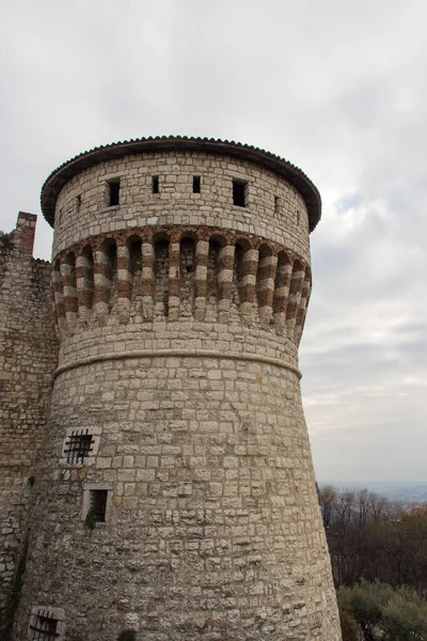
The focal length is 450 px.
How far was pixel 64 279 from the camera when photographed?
9.42 metres

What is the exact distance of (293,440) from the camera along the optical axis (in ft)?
28.8

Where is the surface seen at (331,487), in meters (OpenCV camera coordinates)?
(17.33, 24.54, 66.81)

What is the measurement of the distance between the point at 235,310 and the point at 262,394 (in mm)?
1667

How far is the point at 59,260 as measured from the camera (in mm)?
9688

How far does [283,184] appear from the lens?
33.0 ft

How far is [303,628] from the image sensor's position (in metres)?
7.47

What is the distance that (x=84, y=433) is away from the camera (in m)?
8.14

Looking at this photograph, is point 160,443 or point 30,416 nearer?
point 160,443

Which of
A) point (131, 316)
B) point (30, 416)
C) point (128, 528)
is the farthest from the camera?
point (30, 416)

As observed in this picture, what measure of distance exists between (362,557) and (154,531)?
33.2 metres

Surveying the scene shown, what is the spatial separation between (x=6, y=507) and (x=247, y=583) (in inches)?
232

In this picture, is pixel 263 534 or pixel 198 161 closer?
pixel 263 534

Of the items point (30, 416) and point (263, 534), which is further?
point (30, 416)

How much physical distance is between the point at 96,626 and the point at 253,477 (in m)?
3.25

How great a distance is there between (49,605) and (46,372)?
5155mm

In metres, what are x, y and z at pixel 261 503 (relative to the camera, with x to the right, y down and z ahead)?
(0.80, 3.08, 7.66)

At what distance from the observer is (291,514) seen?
805cm

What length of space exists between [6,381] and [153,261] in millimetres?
5071

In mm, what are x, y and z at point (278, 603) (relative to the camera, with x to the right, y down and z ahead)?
(1032, 4513, 7270)

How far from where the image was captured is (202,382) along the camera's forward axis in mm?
8062

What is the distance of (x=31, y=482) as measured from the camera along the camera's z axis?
10312 millimetres

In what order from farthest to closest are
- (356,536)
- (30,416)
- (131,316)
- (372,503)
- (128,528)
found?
(372,503) → (356,536) → (30,416) → (131,316) → (128,528)
